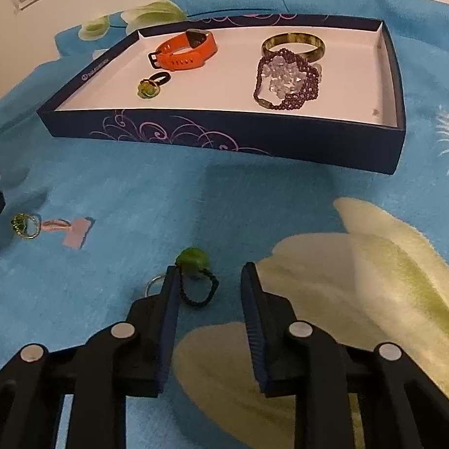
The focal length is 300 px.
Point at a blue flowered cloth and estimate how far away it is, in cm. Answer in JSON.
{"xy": [448, 293], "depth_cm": 9.3}
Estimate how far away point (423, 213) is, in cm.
12.3
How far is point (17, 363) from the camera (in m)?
0.057
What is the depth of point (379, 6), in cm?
25.1
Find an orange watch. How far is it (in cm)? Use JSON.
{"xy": [180, 57], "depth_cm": 26.7}
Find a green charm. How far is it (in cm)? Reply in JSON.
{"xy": [193, 260], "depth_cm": 13.1}
